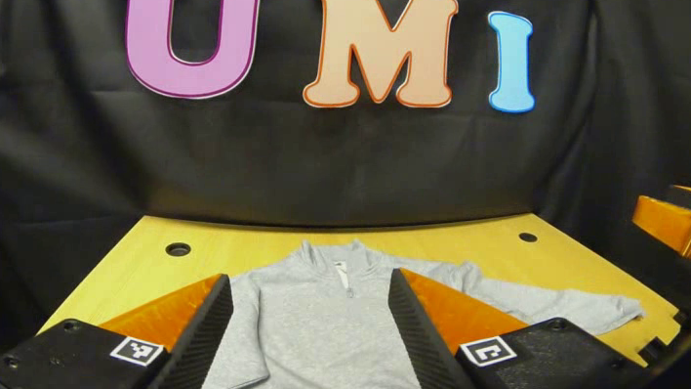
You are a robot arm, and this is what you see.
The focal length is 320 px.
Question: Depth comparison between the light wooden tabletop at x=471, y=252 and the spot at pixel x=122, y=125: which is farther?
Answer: The light wooden tabletop at x=471, y=252

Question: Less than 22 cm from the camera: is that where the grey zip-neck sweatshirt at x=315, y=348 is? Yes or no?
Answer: No

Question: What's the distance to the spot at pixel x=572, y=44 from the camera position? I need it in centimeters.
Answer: 59.5 cm

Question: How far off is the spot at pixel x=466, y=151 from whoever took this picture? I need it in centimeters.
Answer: 66.8 cm

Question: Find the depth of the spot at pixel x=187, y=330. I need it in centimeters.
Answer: 9.0 cm

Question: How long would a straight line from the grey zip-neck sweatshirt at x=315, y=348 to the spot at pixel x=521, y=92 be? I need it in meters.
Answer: 0.722 m

